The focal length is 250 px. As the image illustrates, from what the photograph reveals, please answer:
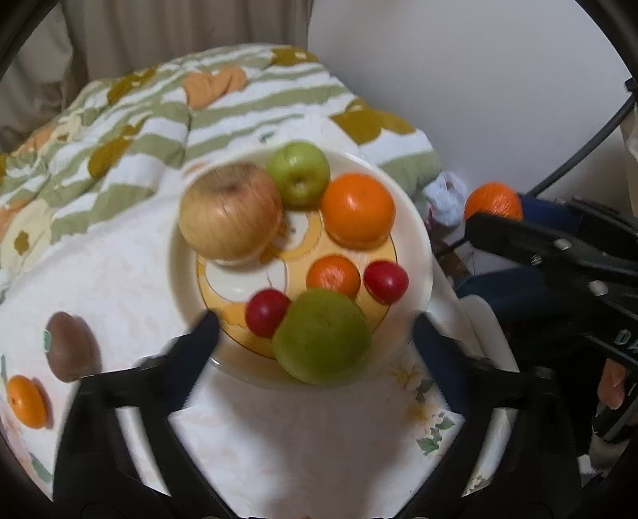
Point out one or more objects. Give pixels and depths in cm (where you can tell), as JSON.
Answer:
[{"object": "big green apple", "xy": [321, 335], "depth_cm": 11.0}, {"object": "small green apple", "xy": [299, 174], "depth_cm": 17.9}, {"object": "brown kiwi", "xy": [67, 345]}, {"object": "small mandarin", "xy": [26, 401]}, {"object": "large pale apple", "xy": [229, 213], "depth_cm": 13.2}, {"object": "white plate", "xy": [418, 239], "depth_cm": 18.5}]

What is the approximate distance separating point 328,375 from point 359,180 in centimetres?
13.3

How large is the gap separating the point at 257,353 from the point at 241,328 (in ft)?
0.070

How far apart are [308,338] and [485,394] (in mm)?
81

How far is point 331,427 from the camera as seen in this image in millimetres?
141

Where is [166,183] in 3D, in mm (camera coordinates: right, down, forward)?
(-304, -123, 417)

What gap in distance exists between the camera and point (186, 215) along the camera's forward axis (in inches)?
5.30

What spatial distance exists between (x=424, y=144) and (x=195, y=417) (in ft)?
1.782

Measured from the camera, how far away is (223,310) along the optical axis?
0.164m

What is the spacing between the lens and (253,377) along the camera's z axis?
0.405 ft

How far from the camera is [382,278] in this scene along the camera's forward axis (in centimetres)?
16.8

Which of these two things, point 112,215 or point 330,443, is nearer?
point 330,443

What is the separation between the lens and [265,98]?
0.585 metres

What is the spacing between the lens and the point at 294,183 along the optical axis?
18.2cm

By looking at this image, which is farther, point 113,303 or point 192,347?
point 113,303

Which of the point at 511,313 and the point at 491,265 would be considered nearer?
the point at 511,313

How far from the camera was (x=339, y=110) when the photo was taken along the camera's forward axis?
56.8cm

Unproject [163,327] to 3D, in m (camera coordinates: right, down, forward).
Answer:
(-0.119, 0.064, 0.155)
